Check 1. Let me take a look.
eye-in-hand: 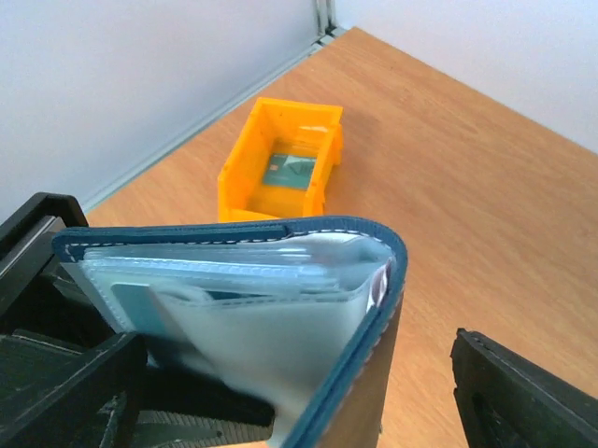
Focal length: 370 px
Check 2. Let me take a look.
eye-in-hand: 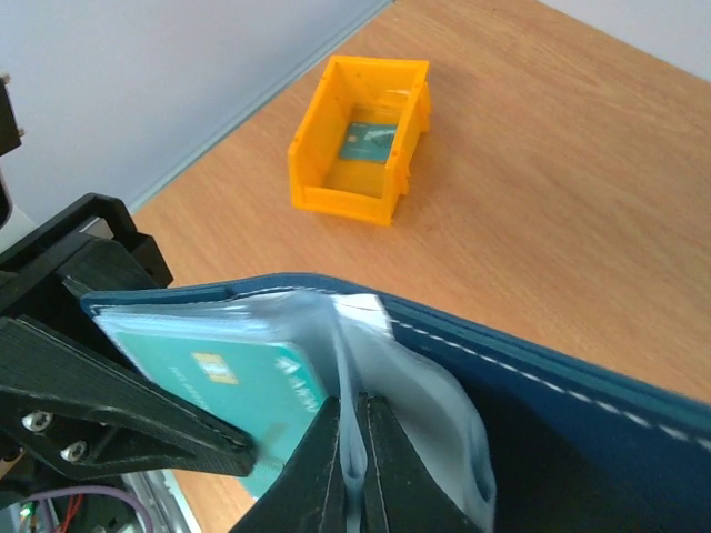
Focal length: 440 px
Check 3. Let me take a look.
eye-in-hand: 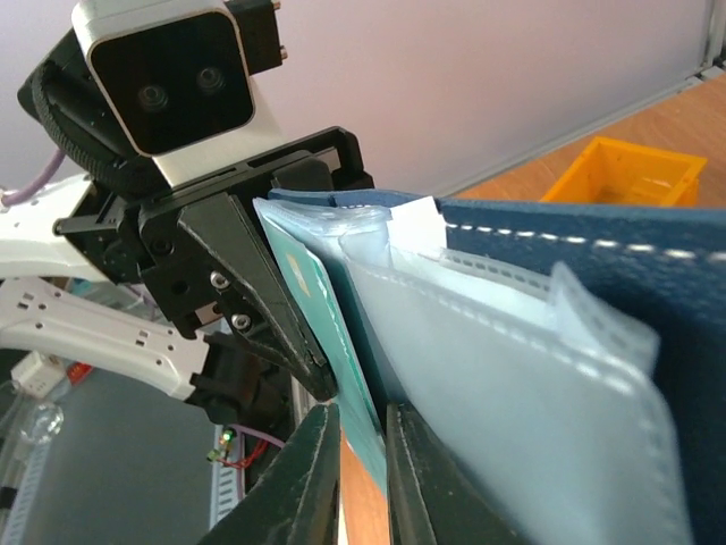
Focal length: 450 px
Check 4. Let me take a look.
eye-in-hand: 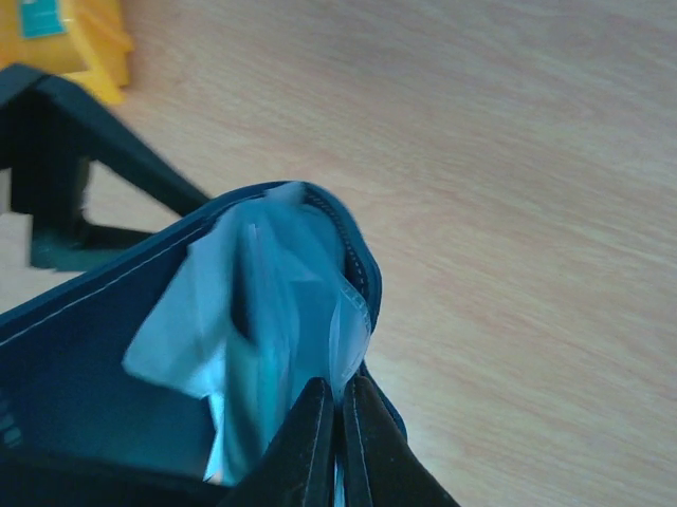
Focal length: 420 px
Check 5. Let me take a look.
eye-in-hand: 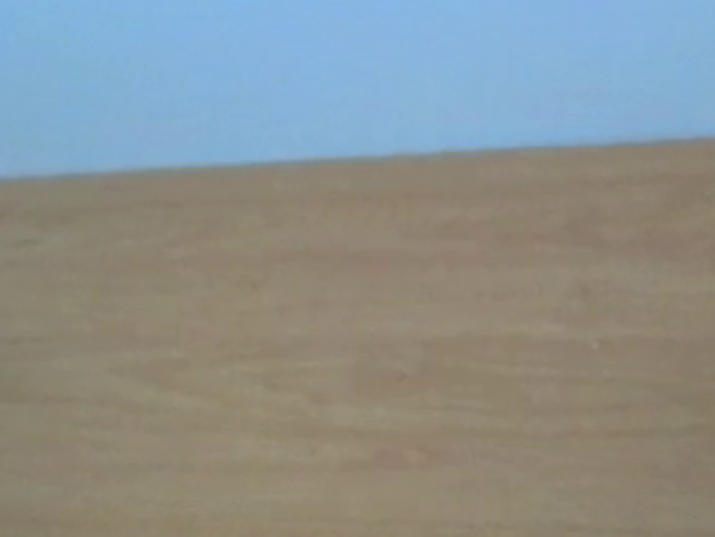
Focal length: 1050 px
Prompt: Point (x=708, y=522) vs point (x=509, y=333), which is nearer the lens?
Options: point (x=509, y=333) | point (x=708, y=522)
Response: point (x=708, y=522)

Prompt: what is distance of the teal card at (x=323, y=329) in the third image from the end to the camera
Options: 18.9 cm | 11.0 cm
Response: 11.0 cm

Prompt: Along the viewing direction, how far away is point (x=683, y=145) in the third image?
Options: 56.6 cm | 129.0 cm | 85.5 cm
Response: 56.6 cm

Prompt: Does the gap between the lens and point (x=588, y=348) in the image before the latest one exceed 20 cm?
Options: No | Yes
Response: Yes

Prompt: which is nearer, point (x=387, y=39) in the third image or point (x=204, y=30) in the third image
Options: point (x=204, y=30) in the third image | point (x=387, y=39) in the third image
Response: point (x=204, y=30) in the third image

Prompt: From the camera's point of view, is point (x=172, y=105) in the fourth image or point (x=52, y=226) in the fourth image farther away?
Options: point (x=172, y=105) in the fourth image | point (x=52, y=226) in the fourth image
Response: point (x=172, y=105) in the fourth image

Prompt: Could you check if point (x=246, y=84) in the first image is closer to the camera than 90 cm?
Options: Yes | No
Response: Yes

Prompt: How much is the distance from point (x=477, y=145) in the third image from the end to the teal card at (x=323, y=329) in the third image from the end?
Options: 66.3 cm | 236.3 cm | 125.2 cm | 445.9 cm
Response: 66.3 cm

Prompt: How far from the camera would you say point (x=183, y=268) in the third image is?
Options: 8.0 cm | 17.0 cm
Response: 17.0 cm

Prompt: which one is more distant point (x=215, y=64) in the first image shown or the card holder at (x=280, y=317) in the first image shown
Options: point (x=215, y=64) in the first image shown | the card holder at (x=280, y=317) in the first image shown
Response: point (x=215, y=64) in the first image shown

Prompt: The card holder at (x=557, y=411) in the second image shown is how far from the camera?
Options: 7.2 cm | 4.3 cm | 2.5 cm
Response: 7.2 cm

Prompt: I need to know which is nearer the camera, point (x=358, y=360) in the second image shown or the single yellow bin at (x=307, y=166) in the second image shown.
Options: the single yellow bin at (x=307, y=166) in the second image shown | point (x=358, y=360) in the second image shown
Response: point (x=358, y=360) in the second image shown

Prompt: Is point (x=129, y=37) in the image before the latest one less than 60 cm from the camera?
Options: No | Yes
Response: Yes

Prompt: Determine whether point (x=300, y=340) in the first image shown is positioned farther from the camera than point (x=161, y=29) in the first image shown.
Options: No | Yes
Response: No

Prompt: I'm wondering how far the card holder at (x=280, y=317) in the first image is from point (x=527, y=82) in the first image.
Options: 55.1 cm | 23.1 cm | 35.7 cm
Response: 55.1 cm

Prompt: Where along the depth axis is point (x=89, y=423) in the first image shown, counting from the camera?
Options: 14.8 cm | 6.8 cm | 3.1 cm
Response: 6.8 cm

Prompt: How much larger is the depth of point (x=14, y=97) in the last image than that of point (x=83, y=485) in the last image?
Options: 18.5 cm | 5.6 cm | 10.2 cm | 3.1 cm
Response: 18.5 cm

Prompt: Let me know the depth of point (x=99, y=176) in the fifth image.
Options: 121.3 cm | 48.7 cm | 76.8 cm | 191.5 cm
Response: 76.8 cm

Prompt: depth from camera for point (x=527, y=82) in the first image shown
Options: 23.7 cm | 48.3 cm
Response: 48.3 cm

